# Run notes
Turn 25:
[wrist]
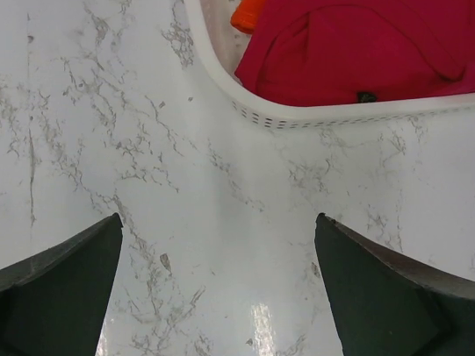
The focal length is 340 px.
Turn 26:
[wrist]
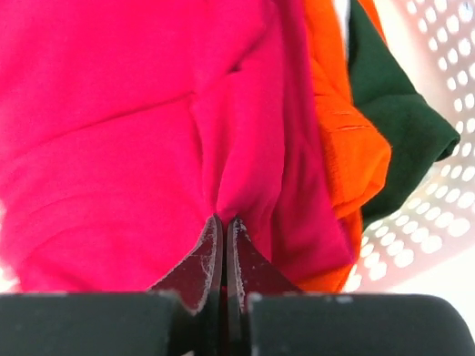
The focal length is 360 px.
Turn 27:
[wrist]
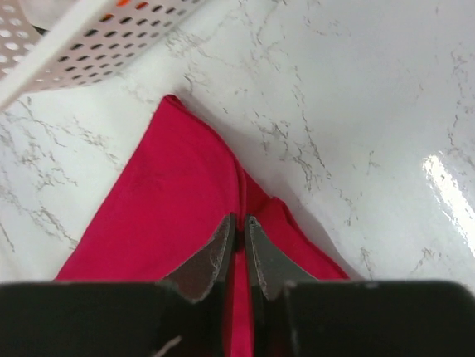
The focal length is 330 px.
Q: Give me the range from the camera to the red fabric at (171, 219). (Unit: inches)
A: 8.9 in.
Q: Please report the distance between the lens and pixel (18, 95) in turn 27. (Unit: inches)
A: 6.0 in.
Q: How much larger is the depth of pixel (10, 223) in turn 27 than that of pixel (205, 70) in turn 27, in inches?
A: 4.8 in.
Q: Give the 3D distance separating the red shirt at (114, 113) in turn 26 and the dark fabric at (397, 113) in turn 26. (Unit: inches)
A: 5.6 in.
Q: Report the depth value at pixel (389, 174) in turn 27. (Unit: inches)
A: 6.6 in.
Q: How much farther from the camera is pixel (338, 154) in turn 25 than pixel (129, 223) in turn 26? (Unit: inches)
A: 5.4 in.
